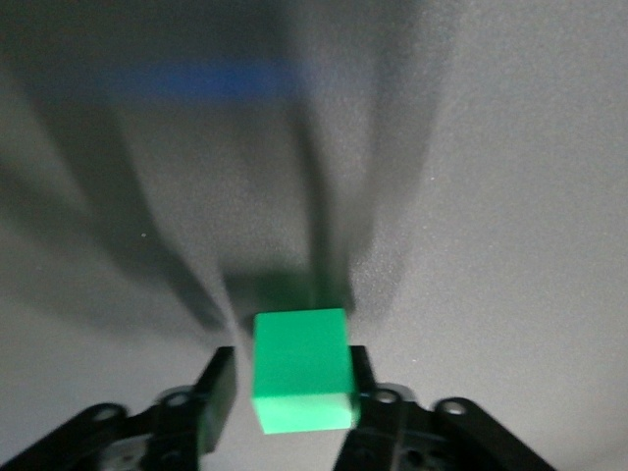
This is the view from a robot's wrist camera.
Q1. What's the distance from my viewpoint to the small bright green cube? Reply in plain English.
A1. I'd say 13.2cm.

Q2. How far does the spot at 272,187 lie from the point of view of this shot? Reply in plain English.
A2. Its depth is about 10.6cm.

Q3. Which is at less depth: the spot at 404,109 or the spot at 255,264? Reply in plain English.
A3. the spot at 404,109

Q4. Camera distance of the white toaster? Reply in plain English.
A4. The camera can't see the white toaster from here.

